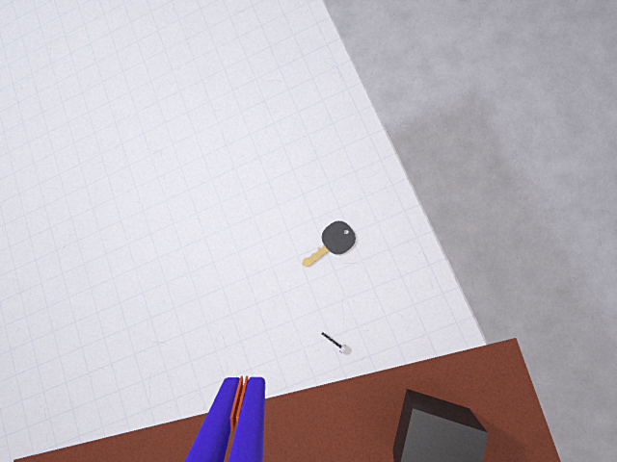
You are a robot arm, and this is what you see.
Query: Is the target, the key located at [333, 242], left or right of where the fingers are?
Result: right
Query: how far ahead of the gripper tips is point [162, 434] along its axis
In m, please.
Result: 0.144
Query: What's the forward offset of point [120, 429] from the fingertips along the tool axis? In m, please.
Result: 0.152
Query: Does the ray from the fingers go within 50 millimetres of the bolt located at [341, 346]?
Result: Nope.
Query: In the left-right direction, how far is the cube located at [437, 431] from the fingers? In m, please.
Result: 0.109 right
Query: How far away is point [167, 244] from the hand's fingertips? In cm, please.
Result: 23.1
